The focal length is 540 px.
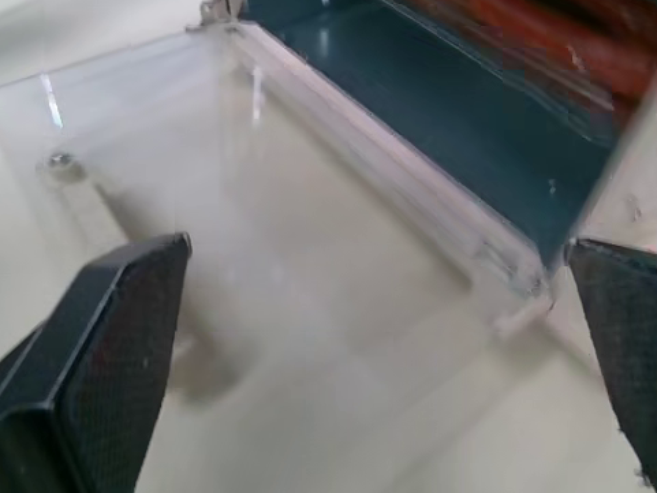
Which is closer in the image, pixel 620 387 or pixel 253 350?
pixel 620 387

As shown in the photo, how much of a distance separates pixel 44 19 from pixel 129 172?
203 millimetres

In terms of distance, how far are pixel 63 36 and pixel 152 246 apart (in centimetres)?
37.2

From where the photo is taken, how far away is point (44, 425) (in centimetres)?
5.6

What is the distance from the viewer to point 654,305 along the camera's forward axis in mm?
79

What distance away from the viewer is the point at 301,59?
0.960 ft

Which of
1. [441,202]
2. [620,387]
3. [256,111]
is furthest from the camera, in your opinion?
[256,111]

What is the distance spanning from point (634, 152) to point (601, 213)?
23mm

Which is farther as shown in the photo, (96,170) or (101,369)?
(96,170)

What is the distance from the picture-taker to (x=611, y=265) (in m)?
0.09

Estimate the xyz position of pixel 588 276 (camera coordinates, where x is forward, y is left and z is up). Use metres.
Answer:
(0.098, -0.046, -0.005)

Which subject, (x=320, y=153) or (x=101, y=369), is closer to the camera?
(x=101, y=369)

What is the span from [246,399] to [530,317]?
11.5 cm

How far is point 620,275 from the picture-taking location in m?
0.09

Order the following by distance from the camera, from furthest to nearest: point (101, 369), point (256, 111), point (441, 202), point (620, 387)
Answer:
point (256, 111)
point (441, 202)
point (620, 387)
point (101, 369)

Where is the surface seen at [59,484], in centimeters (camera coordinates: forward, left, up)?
(6.1, 3.1, -2.7)

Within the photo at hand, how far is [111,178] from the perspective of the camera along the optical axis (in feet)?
0.95

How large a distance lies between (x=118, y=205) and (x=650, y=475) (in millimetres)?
259

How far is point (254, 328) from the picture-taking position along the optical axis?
0.24 m

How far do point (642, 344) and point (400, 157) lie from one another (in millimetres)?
175

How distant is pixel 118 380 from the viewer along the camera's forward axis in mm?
68

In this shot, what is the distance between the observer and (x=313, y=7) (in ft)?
1.15

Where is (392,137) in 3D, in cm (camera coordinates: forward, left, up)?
(25.3, -3.0, 5.1)
